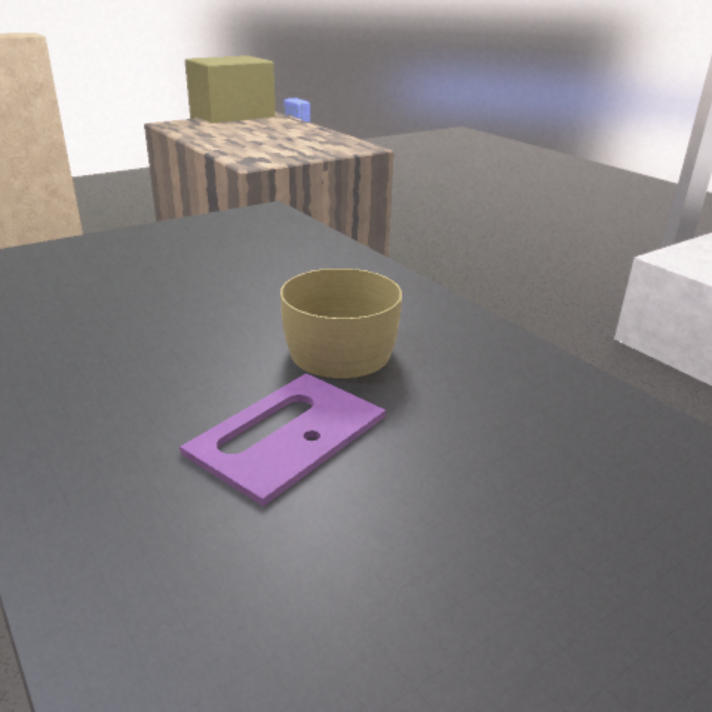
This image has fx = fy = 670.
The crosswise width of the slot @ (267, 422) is 31 millimetres.
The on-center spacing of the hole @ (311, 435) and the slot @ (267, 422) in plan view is 47 millimetres.
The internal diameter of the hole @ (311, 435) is 16 millimetres.
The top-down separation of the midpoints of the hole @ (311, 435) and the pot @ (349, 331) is 174 millimetres.
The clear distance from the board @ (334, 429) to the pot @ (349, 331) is 11 millimetres.
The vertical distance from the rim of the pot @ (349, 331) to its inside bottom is 74 millimetres.
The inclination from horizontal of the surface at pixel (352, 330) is 89 deg.
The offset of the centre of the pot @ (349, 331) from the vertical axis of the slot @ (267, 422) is 166 millimetres.
